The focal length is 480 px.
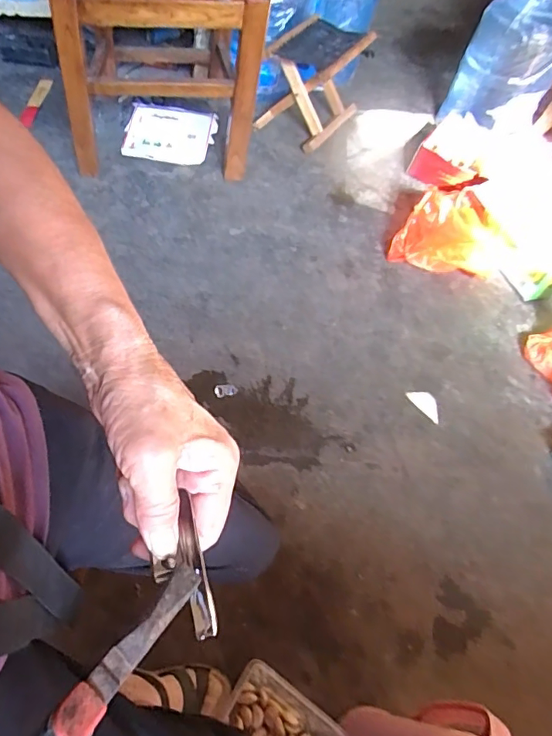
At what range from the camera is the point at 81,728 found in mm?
171

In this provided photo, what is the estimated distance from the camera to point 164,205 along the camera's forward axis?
4.387 feet

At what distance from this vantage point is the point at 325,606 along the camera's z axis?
2.962 feet

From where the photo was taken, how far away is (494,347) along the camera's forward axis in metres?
1.247

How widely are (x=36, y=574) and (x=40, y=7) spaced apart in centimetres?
155.7

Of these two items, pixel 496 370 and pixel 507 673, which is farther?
pixel 496 370

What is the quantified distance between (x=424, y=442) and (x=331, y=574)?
1.089 feet

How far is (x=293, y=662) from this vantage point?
84.1 cm

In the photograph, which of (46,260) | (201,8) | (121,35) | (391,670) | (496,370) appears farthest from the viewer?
(121,35)

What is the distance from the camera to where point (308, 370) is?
112.5 cm

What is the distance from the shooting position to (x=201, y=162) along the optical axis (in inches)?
55.95

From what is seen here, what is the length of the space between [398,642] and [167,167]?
126.8 centimetres

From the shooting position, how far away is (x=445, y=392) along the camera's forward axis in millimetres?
1149

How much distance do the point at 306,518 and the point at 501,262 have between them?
2.741ft

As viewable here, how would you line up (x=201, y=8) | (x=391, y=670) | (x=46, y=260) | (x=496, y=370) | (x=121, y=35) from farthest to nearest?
(x=121, y=35) > (x=496, y=370) > (x=201, y=8) > (x=391, y=670) > (x=46, y=260)

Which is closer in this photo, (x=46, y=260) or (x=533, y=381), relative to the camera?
(x=46, y=260)

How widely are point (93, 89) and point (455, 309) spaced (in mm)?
1044

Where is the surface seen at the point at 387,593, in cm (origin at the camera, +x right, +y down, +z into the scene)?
(17.4, 39.1, 93.3)

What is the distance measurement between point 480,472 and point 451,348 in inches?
11.78

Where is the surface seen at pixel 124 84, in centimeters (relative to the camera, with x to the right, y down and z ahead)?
(-38.6, -70.7, 110.0)

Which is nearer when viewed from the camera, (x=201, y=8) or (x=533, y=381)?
(x=201, y=8)

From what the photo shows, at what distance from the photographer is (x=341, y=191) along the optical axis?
1451 mm

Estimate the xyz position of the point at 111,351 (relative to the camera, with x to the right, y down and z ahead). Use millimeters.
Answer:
(-86, -10, 230)
